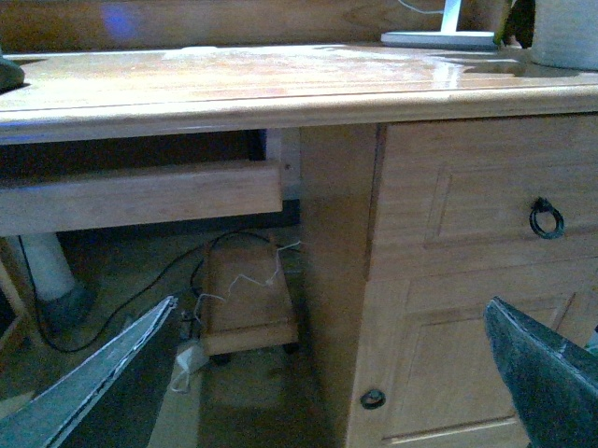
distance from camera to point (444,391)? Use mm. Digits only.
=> 612
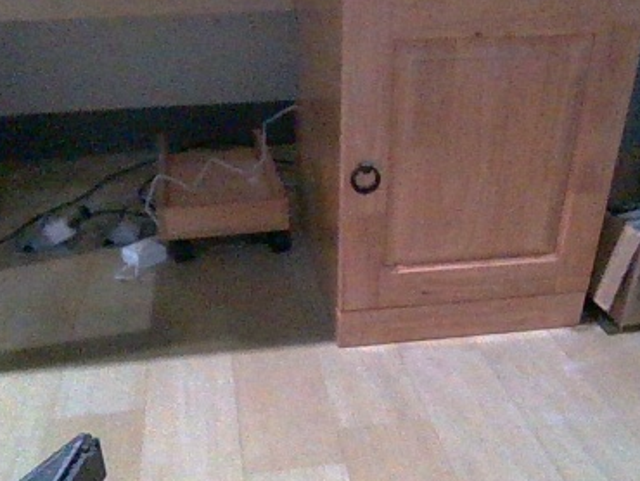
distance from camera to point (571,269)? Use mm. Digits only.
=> 1033
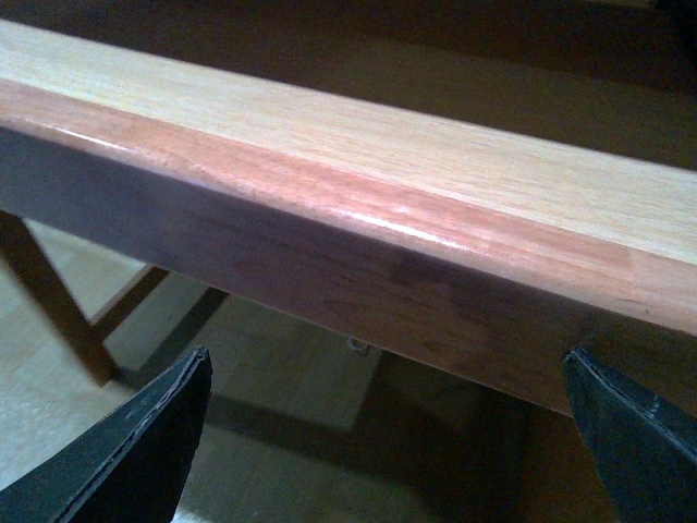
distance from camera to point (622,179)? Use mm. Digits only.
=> 158
